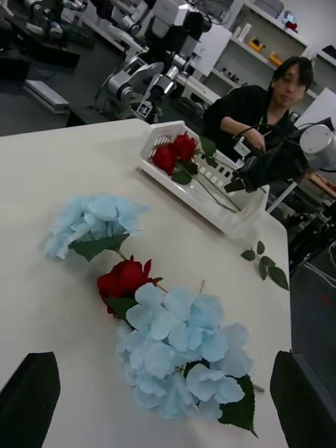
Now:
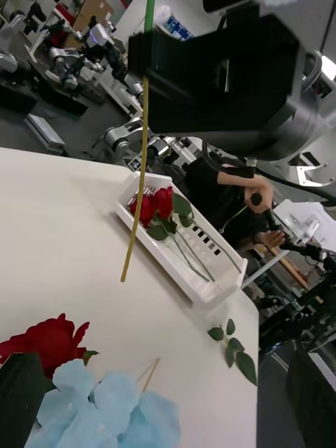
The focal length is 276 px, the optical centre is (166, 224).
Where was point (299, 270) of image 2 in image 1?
[329, 182]
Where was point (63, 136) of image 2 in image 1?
[65, 95]
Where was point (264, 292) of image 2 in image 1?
[295, 209]
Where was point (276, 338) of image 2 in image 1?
[306, 250]
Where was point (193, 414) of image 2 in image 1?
[237, 316]
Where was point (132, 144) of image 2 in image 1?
[136, 87]
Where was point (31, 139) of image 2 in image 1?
[36, 107]
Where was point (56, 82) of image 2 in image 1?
[40, 34]
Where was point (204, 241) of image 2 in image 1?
[226, 176]
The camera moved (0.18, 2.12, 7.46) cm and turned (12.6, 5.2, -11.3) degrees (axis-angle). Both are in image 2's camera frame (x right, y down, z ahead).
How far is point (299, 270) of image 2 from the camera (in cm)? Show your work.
Match in image 1: (329, 182)
Lens distortion: small
Without the rotation = (329, 182) rotated by (-12.6, -5.2, 11.3) degrees = (296, 272)
Disparity in x = 296 - 299 = -3 px, too small to triangulate
Depth by eye ≈ 340.3 cm
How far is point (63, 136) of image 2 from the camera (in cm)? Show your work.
Match in image 1: (65, 95)
Lens distortion: small
Without the rotation = (65, 95) rotated by (-12.6, -5.2, 11.3) degrees = (66, 142)
Disparity in y = 142 - 136 = 6 px, too small to triangulate
Depth by eye ≈ 296.6 cm
